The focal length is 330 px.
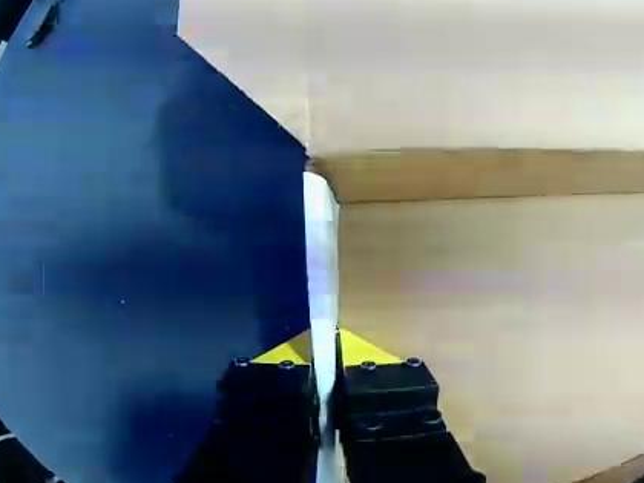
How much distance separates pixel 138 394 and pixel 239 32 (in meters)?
0.162

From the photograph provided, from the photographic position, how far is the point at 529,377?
0.094 meters

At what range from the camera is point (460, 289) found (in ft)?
0.339

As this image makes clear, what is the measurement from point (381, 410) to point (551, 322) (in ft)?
0.245

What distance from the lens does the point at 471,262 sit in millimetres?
103

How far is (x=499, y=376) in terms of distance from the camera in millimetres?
97

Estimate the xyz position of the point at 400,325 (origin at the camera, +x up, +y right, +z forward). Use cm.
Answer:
(-3.0, 2.7, 10.8)

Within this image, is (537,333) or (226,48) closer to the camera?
(226,48)

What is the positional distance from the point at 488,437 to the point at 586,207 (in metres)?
0.095

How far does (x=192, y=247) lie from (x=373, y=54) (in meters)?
0.102

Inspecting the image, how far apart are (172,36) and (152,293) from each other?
0.143 m

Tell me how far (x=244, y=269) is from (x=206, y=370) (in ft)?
0.158

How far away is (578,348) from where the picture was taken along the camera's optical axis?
90 mm

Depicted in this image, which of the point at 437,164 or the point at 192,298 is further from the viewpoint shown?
the point at 192,298

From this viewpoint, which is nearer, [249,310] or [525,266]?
[525,266]

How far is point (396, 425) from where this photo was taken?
6.2cm

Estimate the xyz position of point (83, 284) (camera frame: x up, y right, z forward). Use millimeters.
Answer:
(-27, -133, 144)

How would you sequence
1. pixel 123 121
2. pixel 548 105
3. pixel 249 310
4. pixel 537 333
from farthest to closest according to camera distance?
pixel 123 121
pixel 249 310
pixel 537 333
pixel 548 105

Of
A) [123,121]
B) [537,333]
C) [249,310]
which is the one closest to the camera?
[537,333]

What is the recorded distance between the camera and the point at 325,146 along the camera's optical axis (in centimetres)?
7.4

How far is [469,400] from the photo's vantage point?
9.9 centimetres

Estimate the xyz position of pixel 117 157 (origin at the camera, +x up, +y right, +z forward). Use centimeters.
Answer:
(4.3, -11.1, 14.5)

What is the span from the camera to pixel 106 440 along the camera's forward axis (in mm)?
137
